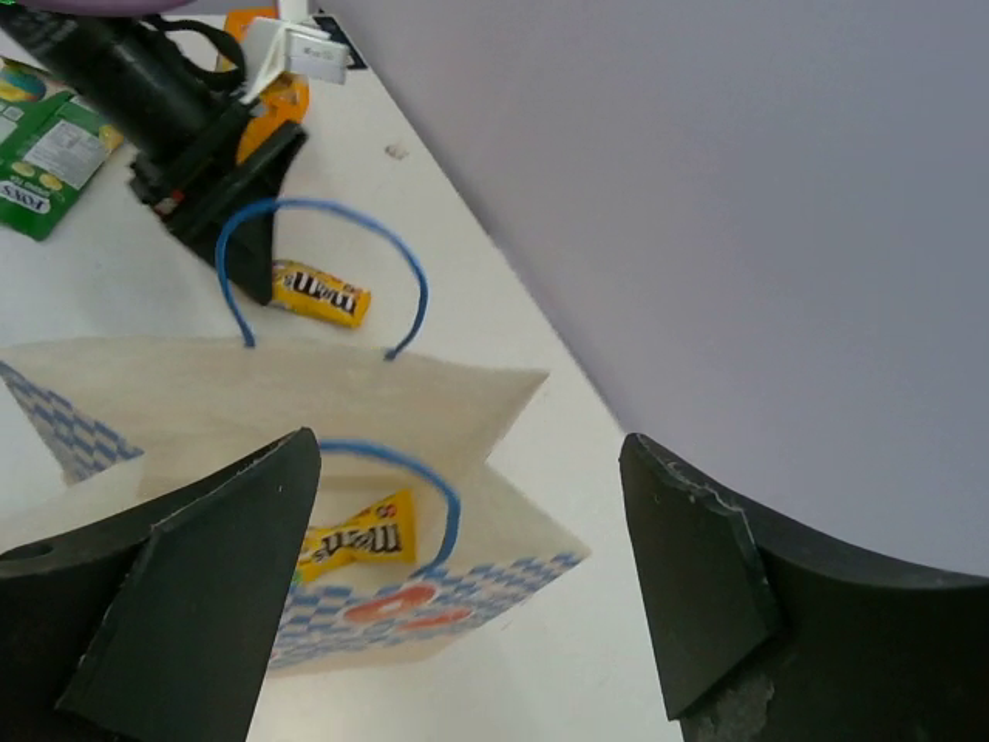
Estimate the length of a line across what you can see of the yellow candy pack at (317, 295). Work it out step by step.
Physical size ≈ 5.0 cm
Edge pixels: (310, 316), (325, 272)
Size in the image = √((325 − 310)² + (316 − 272)²) = 46 px
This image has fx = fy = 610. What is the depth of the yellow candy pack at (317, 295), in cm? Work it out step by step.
Distance = focal length × physical size ÷ size in the image = 610 × 5.0 ÷ 46 = 66.3 cm
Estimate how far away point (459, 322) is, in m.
0.715
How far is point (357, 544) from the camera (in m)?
0.520
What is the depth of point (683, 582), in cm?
10.3
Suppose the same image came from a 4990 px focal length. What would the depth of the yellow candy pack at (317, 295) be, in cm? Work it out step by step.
Distance = focal length × physical size ÷ size in the image = 4990 × 5.0 ÷ 46 = 542.4 cm
